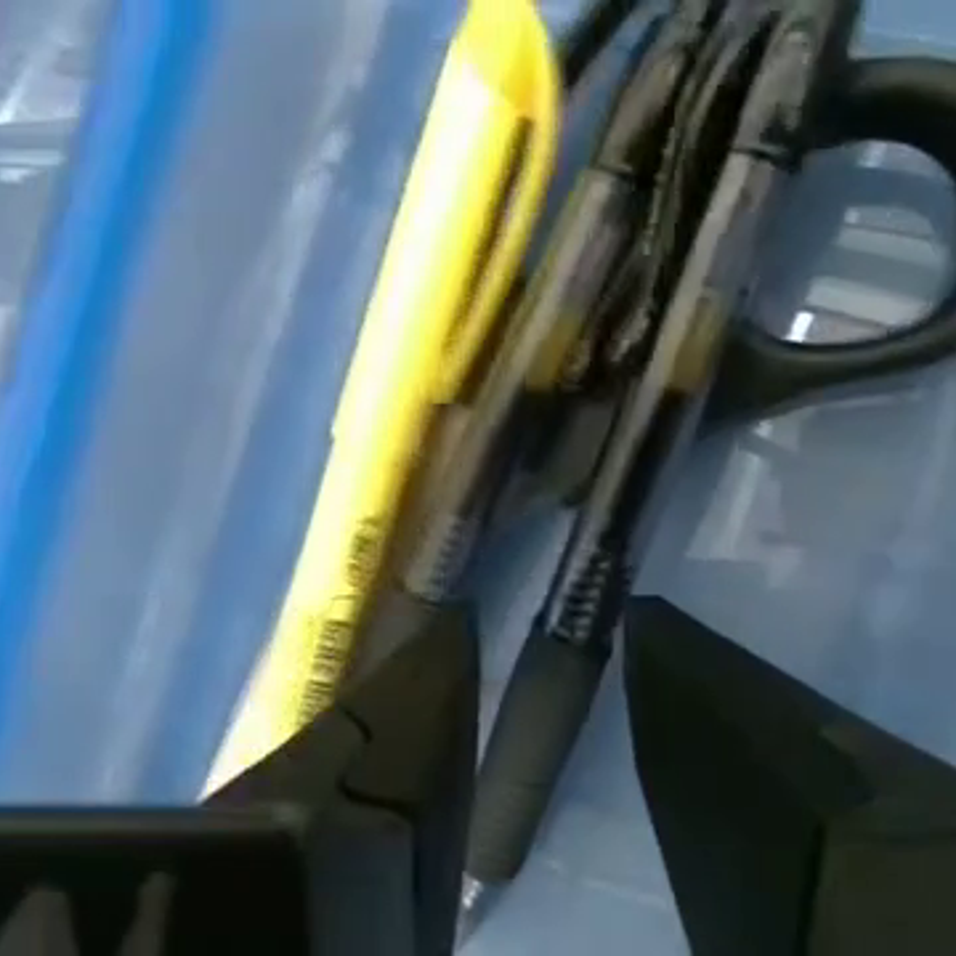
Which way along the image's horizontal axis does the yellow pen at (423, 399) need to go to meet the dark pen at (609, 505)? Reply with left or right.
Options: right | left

right

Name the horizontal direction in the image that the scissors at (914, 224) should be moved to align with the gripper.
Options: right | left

left

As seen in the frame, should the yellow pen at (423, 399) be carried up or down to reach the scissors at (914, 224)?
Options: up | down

up

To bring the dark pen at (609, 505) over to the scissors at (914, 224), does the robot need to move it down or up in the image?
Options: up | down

up

